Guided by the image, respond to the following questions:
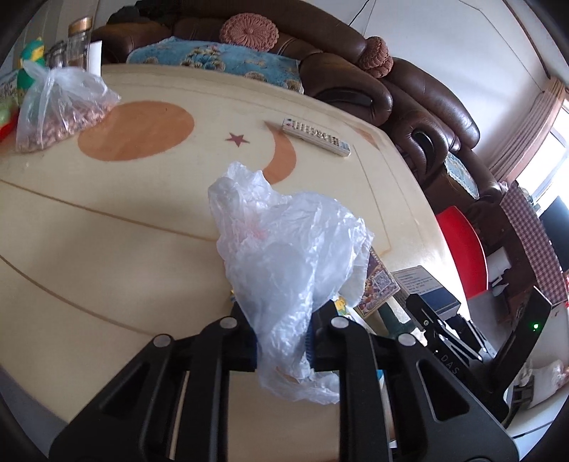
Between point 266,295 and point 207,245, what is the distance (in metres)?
0.141

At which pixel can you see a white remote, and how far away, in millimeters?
[317, 136], 380 millimeters

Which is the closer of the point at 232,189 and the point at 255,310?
the point at 255,310

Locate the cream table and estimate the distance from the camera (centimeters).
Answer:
(106,219), 17.0 centimeters

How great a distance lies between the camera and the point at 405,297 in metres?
0.202

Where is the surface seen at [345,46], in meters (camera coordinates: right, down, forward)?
(0.427, -1.286, 1.092)

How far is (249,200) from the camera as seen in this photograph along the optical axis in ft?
0.384

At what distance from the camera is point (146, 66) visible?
42.5 centimetres

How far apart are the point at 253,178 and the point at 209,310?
0.113 meters

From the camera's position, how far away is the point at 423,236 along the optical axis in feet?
1.175

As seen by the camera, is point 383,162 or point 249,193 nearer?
point 249,193

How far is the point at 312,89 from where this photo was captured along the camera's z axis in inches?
35.35

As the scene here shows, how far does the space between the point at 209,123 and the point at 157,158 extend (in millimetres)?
124

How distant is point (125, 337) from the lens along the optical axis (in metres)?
0.123

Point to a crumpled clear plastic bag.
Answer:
[287,260]

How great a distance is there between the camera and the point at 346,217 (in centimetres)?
9.9

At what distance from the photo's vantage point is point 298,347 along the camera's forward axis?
0.248ft

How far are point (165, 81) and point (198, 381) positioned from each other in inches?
23.08

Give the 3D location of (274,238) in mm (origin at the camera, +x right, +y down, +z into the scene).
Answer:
(-4, 4, 88)

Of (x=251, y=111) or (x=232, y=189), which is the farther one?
(x=251, y=111)
